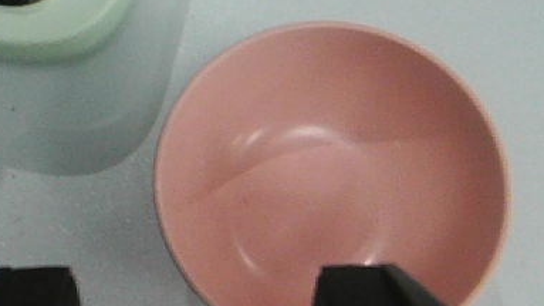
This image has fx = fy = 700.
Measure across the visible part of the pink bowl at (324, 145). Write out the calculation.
Actual size ≈ 13.3 cm
Edge pixels: (162, 229), (492, 130)
Size in pixels = √((492 - 162)² + (229 - 130)²) = 345 px
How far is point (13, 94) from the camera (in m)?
0.352
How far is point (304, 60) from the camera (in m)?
0.295
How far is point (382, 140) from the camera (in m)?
0.300
